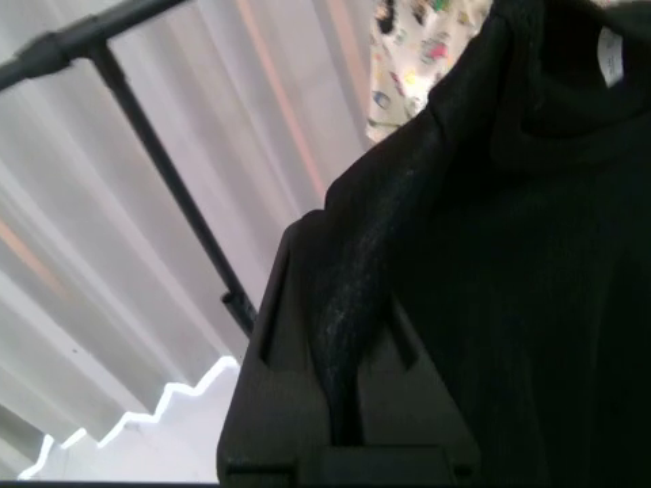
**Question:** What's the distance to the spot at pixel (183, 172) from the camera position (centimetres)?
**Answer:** ~109.2 cm.

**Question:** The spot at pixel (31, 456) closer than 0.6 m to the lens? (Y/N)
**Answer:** N.

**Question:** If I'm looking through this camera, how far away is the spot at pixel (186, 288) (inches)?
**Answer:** ~50.1 in.

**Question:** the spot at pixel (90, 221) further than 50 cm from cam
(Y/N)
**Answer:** Y.

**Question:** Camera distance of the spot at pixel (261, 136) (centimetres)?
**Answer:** ~112.4 cm.

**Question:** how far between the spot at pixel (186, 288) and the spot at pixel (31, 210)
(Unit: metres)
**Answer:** ~0.460 m.

